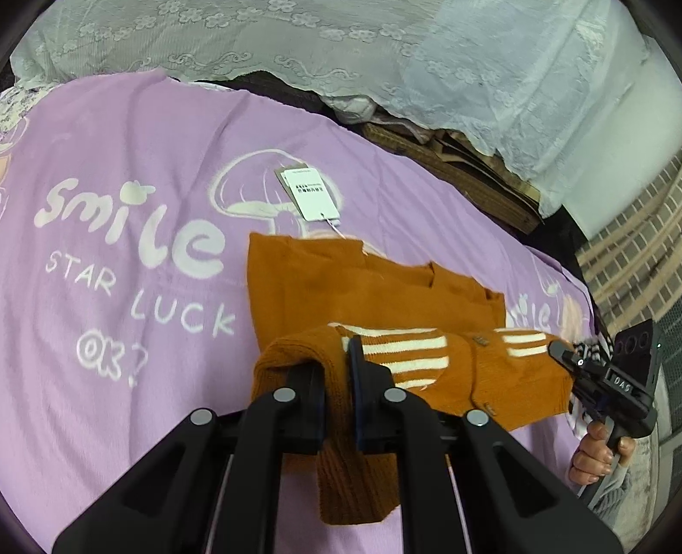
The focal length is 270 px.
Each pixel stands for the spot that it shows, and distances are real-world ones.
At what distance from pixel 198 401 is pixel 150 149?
0.28 meters

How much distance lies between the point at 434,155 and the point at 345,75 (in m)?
0.29

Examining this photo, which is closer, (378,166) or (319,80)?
(378,166)

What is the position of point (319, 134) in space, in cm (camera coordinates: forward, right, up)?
(36.2, -3.3, 21.6)

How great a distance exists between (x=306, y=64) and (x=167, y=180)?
390mm

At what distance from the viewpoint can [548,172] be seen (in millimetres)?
627

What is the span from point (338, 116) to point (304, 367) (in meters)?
0.57

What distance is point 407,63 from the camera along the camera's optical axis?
39.4cm

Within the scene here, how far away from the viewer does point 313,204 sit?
0.31m

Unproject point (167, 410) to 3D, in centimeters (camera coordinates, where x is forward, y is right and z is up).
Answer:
(13.3, -11.5, -8.9)

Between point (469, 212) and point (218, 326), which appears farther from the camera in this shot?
point (469, 212)

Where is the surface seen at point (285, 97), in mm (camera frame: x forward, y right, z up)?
(460, -116, 379)

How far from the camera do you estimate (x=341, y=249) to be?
0.26 meters

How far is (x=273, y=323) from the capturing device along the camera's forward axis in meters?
0.20

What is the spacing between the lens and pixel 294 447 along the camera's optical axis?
64mm

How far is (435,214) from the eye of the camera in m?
0.38

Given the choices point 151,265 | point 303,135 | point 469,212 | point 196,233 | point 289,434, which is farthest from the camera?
point 469,212

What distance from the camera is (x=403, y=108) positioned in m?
0.47

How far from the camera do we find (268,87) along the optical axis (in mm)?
433

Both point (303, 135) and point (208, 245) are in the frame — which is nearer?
point (208, 245)

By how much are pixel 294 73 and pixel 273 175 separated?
1.023ft

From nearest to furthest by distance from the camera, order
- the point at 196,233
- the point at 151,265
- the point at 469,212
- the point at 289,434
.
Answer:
1. the point at 289,434
2. the point at 151,265
3. the point at 196,233
4. the point at 469,212

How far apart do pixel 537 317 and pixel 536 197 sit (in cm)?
49.1
